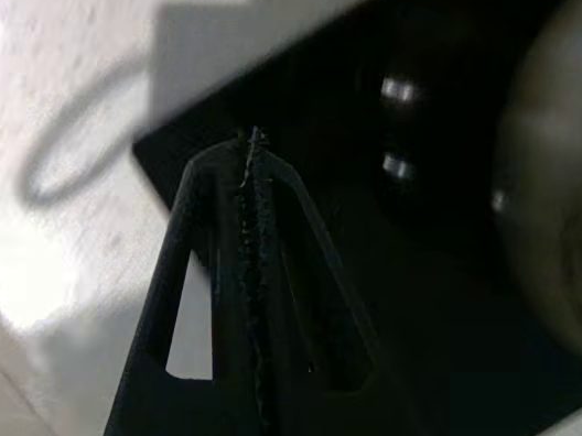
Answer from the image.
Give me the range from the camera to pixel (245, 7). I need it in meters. From the viewpoint of this photo, pixel (245, 7) is 0.324m away.
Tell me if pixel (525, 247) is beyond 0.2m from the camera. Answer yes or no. Yes.
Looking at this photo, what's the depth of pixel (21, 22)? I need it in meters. Judging by eye, pixel (21, 22) is 0.296m from the camera.
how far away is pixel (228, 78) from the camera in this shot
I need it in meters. The distance between the camera and pixel (228, 78) comes out to 0.333m.
